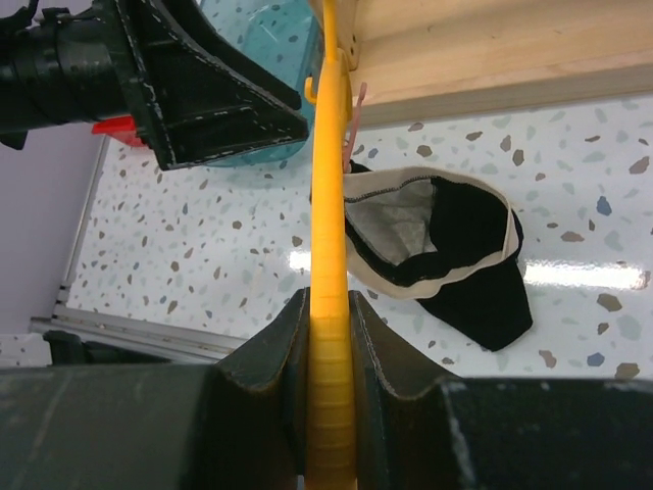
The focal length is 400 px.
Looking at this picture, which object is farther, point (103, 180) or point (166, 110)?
point (103, 180)

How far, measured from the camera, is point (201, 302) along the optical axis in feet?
2.03

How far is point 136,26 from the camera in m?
0.19

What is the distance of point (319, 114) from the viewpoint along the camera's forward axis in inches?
6.26

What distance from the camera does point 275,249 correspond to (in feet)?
1.91

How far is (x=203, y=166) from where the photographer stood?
2.260 ft

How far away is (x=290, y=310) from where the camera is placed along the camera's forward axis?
11.9cm

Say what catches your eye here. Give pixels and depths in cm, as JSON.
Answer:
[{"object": "black underwear", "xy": [449, 255], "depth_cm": 44.0}]

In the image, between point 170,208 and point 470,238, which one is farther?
point 170,208

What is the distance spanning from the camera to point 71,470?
0.03 m

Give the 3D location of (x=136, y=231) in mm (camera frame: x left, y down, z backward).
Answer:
(362, -36, -729)

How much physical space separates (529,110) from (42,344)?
2.210ft

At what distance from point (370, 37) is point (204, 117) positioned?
461mm

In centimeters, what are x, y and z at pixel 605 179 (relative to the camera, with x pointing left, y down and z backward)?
(-28.5, -7.6, -41.8)

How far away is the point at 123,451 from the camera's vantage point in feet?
0.10

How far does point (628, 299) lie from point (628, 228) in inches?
2.84

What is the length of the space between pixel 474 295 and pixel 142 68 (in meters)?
0.37

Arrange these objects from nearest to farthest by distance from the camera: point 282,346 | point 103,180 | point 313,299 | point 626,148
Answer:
point 282,346
point 313,299
point 626,148
point 103,180
